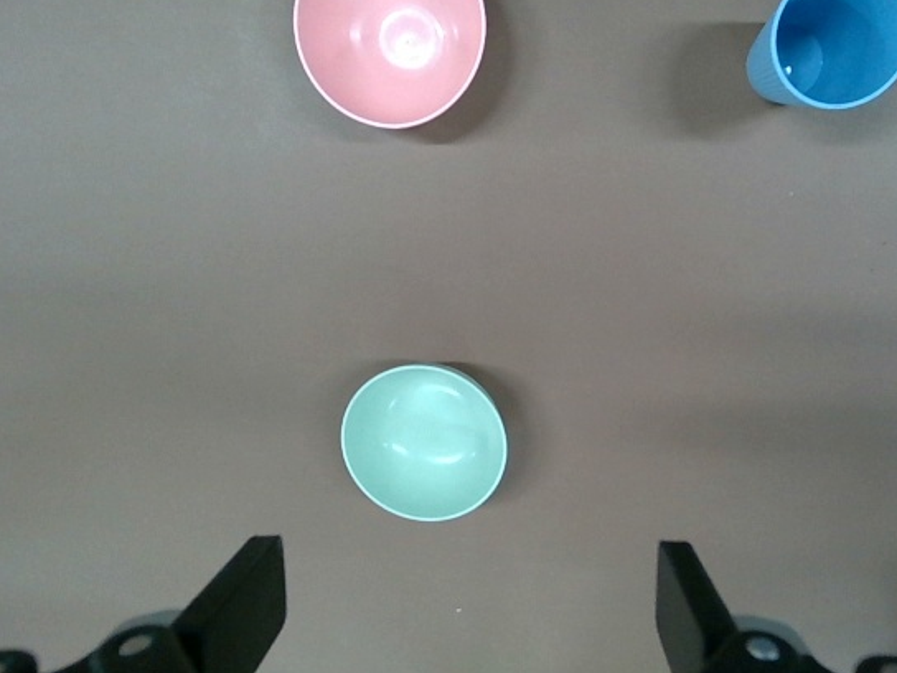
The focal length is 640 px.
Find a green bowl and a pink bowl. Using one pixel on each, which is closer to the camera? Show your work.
Green bowl: pixel (424, 439), depth ≈ 56.1 cm
Pink bowl: pixel (388, 2), depth ≈ 47.3 cm
Compare the depths: 47.3 < 56.1
Closer to the camera: pink bowl
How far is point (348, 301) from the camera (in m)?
0.54
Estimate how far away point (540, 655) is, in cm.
61.0
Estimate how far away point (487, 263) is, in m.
0.53
